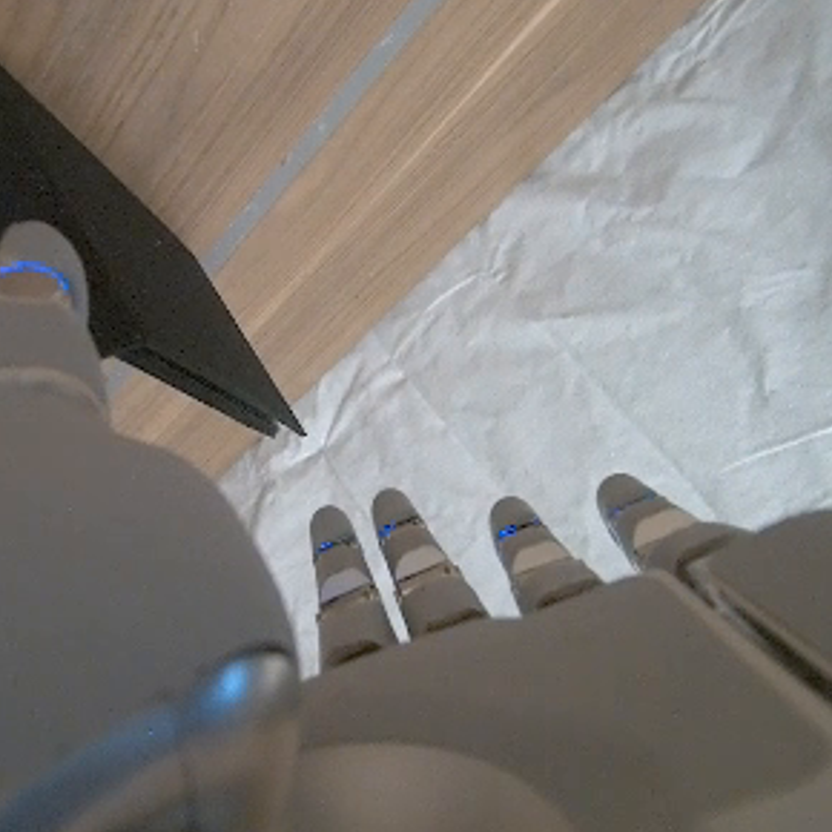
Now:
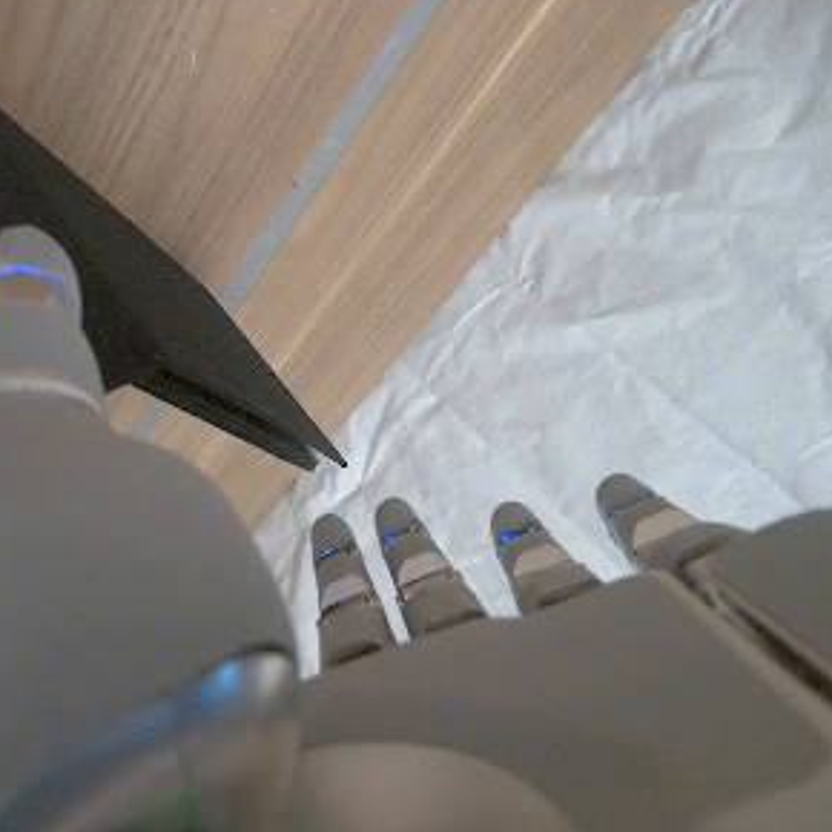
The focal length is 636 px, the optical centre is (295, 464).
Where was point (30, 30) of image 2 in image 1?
[42, 1]
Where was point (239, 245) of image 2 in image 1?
[225, 213]
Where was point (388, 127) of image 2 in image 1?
[378, 116]
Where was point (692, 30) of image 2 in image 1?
[681, 51]
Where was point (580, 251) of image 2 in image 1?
[552, 251]
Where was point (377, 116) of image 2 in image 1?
[368, 104]
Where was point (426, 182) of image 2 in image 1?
[410, 169]
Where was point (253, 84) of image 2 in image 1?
[251, 67]
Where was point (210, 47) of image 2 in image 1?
[212, 29]
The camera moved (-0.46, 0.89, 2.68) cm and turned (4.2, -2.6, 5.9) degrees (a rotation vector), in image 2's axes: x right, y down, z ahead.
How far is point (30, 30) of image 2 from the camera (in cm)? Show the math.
Same point in image 1: (42, 1)
Lens distortion: small, but non-square pixels can throw off triangulation
Depth ≈ 20.8 cm
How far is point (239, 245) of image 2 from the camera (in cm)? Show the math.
Same point in image 1: (225, 213)
Lens distortion: small, but non-square pixels can throw off triangulation
Depth ≈ 35.0 cm
